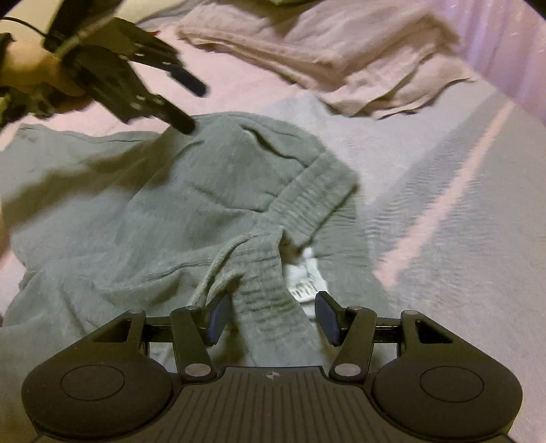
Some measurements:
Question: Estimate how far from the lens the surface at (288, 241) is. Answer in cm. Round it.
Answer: 15 cm

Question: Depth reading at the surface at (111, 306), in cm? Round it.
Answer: 14 cm

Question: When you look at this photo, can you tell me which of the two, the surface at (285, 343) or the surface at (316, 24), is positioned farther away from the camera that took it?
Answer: the surface at (316, 24)

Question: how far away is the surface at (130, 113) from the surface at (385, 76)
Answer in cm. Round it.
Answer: 28 cm

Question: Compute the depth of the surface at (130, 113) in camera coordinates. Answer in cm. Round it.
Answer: 14 cm

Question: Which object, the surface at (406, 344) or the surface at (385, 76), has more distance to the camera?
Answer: the surface at (385, 76)

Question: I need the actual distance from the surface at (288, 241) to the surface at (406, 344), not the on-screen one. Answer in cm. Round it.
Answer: 10 cm

